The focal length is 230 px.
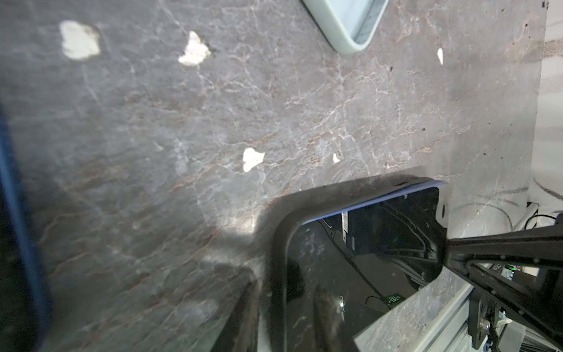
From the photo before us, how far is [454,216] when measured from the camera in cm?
22.7

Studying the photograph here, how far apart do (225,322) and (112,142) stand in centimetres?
6.2

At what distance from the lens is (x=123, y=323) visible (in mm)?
74

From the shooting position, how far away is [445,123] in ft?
0.626

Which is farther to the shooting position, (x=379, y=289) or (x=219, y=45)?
(x=379, y=289)

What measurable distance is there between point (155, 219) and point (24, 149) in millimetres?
35

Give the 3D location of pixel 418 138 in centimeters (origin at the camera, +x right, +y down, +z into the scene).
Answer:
(10.3, -2.7, 16.8)

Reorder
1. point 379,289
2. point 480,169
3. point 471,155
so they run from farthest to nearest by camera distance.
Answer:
point 480,169, point 471,155, point 379,289

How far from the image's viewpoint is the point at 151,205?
0.074 meters

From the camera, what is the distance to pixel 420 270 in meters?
0.164

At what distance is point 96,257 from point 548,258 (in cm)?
23.0

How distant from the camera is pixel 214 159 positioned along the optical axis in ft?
0.274

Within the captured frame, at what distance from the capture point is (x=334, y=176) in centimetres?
12.1

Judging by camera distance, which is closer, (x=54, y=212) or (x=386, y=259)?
(x=54, y=212)

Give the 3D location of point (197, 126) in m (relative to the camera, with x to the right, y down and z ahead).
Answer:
(-0.029, -0.016, 0.079)

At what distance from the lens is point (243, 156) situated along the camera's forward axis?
0.090 metres

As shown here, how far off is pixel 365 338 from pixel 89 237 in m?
0.168

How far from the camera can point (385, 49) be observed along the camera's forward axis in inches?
5.24

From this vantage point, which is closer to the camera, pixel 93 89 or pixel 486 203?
pixel 93 89

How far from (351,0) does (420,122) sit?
0.100m

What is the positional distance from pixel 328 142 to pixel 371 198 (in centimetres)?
3.7

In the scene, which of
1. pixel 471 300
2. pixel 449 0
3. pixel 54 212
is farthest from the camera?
pixel 471 300

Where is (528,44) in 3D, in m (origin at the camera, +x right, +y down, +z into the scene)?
(0.369, -0.185, 0.327)
